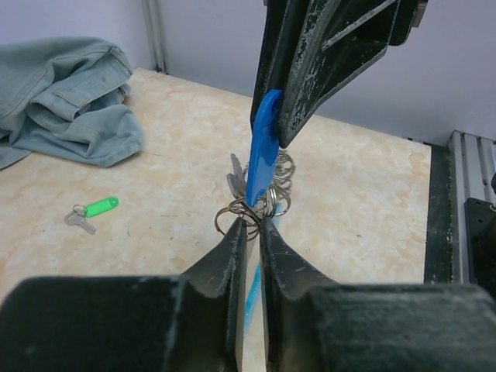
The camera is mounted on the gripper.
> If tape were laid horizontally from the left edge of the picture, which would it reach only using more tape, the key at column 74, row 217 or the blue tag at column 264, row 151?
The blue tag.
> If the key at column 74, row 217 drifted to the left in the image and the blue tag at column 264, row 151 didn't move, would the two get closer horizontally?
No.
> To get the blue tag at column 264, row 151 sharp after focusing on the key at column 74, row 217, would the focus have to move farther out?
No.
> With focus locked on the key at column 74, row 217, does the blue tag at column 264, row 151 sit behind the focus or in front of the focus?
In front of the focus.
